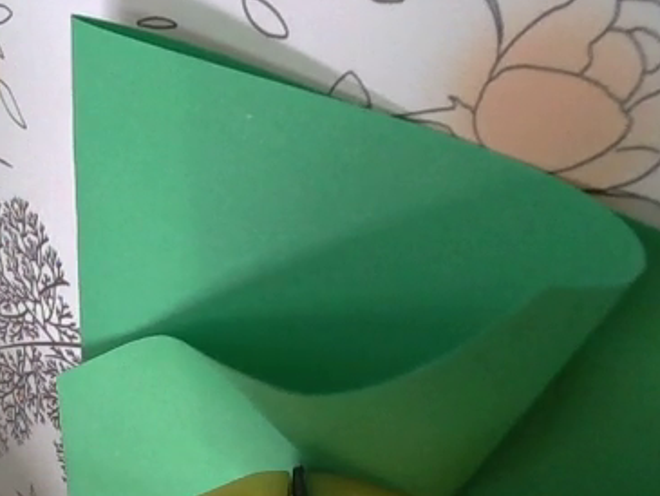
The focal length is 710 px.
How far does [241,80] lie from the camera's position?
0.257ft

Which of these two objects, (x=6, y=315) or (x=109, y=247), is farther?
(x=6, y=315)

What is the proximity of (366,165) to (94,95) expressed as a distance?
0.045 metres

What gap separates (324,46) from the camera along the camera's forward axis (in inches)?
2.90

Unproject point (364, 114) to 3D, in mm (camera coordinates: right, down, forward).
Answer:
(3, -13, 70)

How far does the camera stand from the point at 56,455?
14.2 centimetres

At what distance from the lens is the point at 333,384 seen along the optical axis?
0.082 meters

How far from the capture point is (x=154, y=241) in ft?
0.315

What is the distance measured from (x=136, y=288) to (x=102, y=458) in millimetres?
41

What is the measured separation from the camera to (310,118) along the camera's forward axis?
7.4cm

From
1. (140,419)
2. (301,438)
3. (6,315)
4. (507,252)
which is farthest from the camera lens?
(6,315)

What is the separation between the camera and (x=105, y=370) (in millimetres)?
114

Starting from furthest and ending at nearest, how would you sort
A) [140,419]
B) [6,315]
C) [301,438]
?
[6,315] → [140,419] → [301,438]

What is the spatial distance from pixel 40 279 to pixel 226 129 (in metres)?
0.064

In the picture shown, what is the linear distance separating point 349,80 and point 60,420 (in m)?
0.092

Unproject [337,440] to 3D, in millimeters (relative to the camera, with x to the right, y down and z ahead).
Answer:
(1, 23, 84)

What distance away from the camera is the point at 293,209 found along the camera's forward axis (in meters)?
0.078

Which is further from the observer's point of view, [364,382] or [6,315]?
[6,315]

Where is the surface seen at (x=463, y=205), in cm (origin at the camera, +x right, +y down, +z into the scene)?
(1.2, -0.4, 6.5)

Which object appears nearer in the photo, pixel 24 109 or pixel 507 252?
pixel 507 252

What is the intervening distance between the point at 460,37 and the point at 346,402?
0.135 feet

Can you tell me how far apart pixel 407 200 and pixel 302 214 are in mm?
14

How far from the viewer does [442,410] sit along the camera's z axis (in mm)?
73
